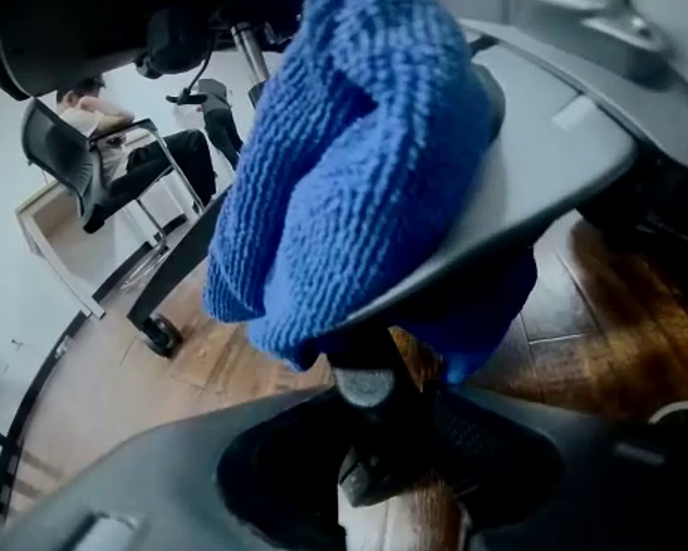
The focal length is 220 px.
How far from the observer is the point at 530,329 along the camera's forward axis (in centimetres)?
13.4

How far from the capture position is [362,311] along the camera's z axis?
61 mm

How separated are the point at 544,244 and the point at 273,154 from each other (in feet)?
0.886

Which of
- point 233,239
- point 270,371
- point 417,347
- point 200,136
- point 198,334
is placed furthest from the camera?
point 200,136

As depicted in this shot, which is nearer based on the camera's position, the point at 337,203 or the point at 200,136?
the point at 337,203

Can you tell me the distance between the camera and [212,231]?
0.286 meters

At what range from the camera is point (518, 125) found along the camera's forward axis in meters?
0.041

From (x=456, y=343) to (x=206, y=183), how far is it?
158.9cm

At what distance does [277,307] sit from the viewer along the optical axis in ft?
0.238

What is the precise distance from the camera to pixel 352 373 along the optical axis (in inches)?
2.58

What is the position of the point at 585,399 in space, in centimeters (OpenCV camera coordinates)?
(15.0, 8.2, 8.0)

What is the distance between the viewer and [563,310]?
129 mm

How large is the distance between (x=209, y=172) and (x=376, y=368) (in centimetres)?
158.1

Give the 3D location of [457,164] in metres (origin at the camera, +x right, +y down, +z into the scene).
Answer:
(0.026, -0.026, 0.045)

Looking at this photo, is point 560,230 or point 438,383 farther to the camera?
point 560,230

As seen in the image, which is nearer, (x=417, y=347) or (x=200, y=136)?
(x=417, y=347)

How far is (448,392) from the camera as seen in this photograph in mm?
59

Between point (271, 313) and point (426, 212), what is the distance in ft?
0.191

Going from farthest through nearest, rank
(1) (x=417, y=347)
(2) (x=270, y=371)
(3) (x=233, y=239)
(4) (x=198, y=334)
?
(4) (x=198, y=334)
(2) (x=270, y=371)
(1) (x=417, y=347)
(3) (x=233, y=239)

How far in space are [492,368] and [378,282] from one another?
5.45 inches

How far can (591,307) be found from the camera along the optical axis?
0.379 feet

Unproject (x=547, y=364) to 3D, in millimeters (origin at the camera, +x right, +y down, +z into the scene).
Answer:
(140, 64, 111)
